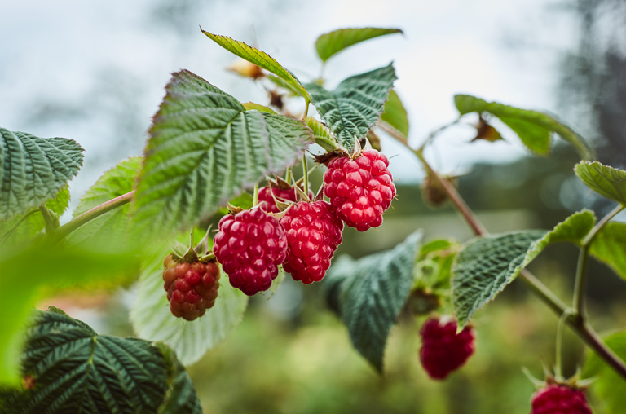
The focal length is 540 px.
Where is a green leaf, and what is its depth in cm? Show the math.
Location: (208, 153)
Endpoints: (131, 207), (286, 116)
Span in pixels = sqrt((286 - 131)^2 + (207 - 116)^2) = 180 px
True span ≈ 4.4 cm
Depth = focal length * true span / span in pixels = 540 * 4.4 / 180 = 13.2 cm
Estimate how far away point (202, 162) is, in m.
0.130
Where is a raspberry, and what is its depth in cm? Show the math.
Location: (250, 249)
Endpoints: (247, 210), (254, 293)
Span in pixels = sqrt((254 - 247)^2 + (293 - 210)^2) = 83 px
True span ≈ 2.3 cm
Depth = focal length * true span / span in pixels = 540 * 2.3 / 83 = 15.0 cm
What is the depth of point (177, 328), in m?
0.208
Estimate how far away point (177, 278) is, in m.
0.160
